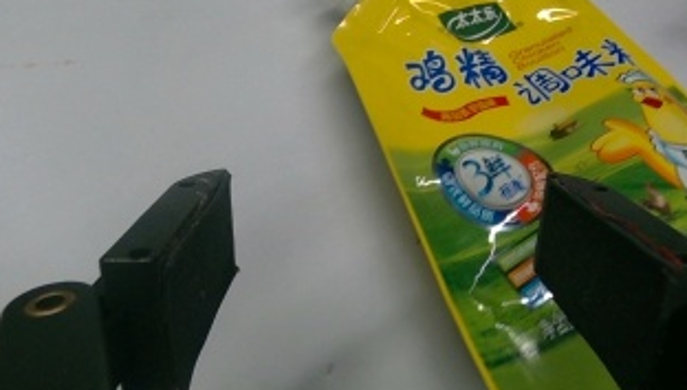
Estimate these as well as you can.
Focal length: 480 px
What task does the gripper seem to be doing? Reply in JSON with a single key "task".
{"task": "reaching to pick up the seasoning packet"}

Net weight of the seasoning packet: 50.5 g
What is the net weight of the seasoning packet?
The seasoning packet has a net weight of 50.5 g.

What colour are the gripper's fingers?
The gripper's fingers are black.

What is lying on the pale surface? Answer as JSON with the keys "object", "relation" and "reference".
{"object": "seasoning pouch", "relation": "on", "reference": "pale surface"}

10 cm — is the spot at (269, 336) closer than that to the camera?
No.

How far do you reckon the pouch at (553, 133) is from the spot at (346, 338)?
10.7 cm.

